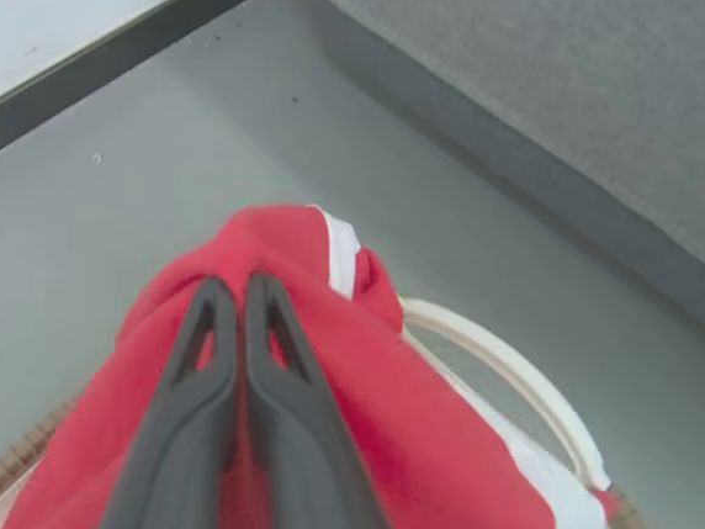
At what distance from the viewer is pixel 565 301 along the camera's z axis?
1.552 feet

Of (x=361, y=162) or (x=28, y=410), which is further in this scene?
(x=361, y=162)

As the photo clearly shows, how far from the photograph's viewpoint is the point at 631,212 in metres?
0.382

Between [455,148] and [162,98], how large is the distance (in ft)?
0.842

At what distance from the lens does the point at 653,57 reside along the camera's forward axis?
301 millimetres

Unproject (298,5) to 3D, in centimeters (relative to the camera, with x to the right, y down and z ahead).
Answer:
(-5.2, -25.8, 57.9)

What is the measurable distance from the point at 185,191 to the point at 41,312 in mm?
141

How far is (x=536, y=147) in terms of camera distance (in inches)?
15.71

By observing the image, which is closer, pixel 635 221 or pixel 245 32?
pixel 635 221

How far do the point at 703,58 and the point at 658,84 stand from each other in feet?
0.078

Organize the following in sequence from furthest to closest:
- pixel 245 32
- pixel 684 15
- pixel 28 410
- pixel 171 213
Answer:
pixel 245 32
pixel 171 213
pixel 28 410
pixel 684 15

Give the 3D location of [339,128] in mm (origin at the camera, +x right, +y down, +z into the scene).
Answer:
(-11, -116, 514)

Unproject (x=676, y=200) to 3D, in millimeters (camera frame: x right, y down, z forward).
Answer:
(172, -35, 348)

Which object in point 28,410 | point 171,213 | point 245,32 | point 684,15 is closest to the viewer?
point 684,15

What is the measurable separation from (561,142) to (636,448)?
20.8cm

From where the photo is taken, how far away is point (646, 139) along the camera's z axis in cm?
33.4

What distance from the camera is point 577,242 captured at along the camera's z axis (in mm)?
497

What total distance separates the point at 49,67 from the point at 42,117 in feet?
0.150

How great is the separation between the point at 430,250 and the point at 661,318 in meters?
0.171

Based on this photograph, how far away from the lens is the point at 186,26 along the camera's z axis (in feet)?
1.734

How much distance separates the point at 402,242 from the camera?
1.550 feet

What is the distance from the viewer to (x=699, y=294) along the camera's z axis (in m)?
0.410
